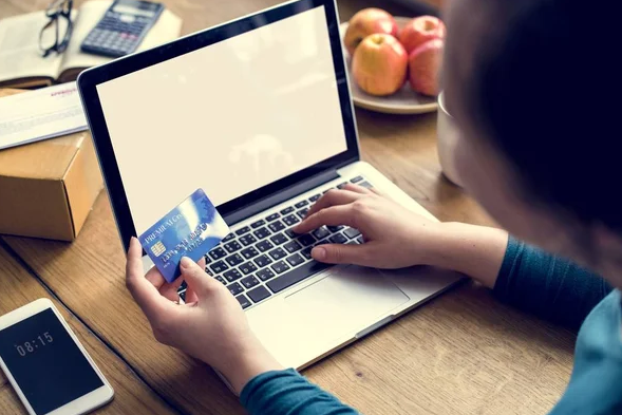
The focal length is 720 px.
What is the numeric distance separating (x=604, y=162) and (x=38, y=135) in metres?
0.76

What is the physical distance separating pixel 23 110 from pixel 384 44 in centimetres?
56

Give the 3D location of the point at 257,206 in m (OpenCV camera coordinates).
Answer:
(-0.07, 0.00, 0.98)

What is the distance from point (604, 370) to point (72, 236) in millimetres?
676

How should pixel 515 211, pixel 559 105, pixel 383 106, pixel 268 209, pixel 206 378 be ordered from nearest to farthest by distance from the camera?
pixel 559 105
pixel 515 211
pixel 206 378
pixel 268 209
pixel 383 106

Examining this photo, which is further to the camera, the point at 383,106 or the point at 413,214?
the point at 383,106

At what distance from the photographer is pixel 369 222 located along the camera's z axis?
0.91m

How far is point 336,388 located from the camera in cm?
78

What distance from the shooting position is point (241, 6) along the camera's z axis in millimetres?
1463

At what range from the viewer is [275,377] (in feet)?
2.41

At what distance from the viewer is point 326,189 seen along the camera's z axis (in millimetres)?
1021

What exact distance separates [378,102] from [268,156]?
0.28 metres

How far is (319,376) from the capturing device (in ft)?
2.61

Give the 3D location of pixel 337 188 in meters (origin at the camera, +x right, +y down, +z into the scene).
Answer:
(0.04, -0.03, 1.02)

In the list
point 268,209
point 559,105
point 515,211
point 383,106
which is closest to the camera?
point 559,105

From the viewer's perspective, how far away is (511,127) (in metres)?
0.48

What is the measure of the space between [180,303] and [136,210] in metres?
0.13

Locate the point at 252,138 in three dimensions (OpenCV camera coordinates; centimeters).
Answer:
(-8, -9, 96)

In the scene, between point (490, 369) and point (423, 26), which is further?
point (423, 26)

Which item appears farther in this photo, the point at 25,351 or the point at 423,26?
the point at 423,26

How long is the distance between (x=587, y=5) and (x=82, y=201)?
2.41 feet

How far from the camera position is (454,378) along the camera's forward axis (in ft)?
2.60

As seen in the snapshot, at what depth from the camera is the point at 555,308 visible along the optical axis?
0.84 metres
